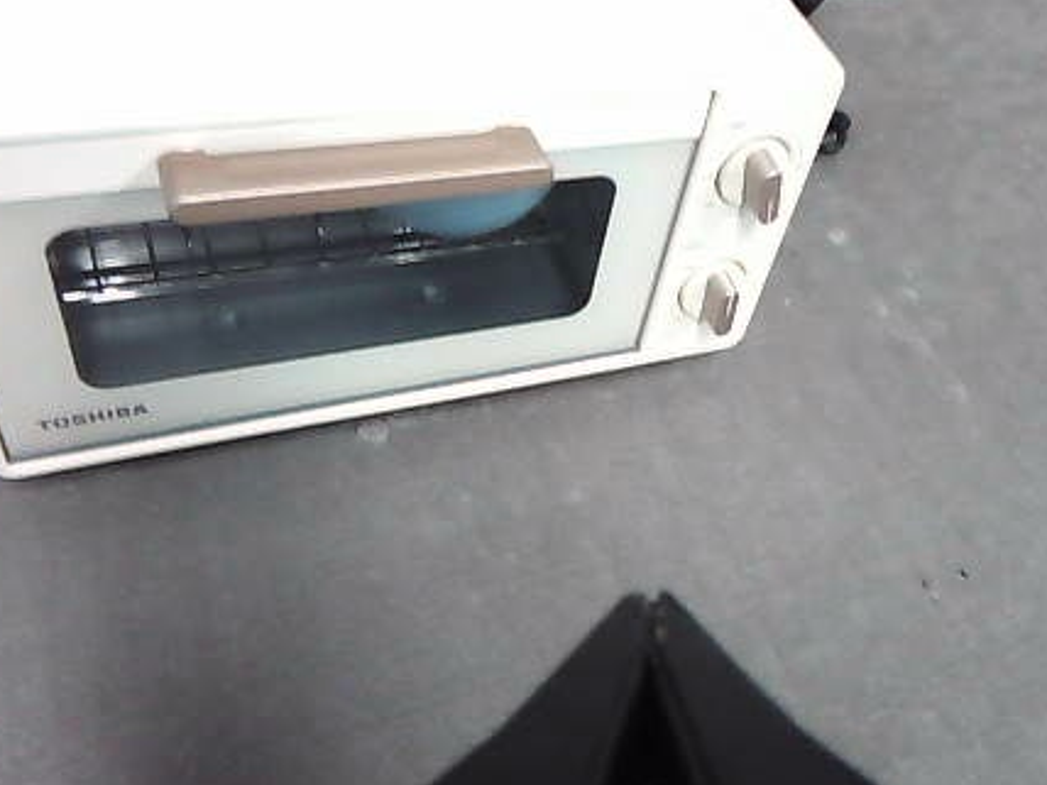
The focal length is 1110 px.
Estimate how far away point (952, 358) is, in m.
0.673
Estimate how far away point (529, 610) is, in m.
0.505
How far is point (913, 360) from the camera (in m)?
0.664
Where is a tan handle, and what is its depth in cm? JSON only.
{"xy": [255, 184], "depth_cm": 37.1}
